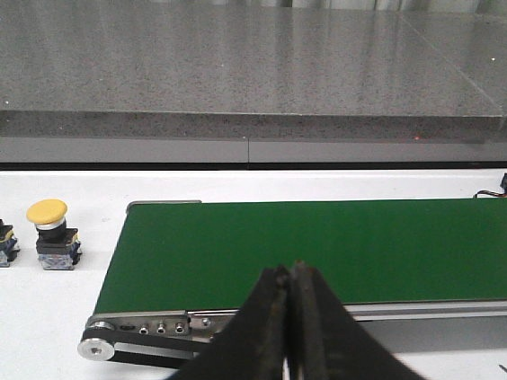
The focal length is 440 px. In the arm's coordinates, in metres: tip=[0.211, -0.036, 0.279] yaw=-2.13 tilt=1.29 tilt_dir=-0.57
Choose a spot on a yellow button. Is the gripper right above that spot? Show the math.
Yellow button: pixel (47, 211)
Going straight down, the gripper lands: below the picture
Error right in the picture ≈ -0.231 m
Error up in the picture ≈ 0.290 m
Picture right, in the arm's axes = (cos(yaw), sin(yaw)) = (cos(-2.13), sin(-2.13)) = (-0.531, -0.848)
Picture up, in the arm's axes = (-sin(yaw), cos(yaw)) = (0.848, -0.531)
Move = error right × picture right + error up × picture up = -0.231 × (-0.531, -0.848) + 0.290 × (0.848, -0.531) = (0.369, 0.042) m
Goal = tip + move = (0.211, -0.036) + (0.369, 0.042) = (0.580, 0.006) m
Distance to move = √(0.369² + 0.042²) = 0.371 m
Lined up (within 0.02 m)? 0.371 ≥ 0.02, so no
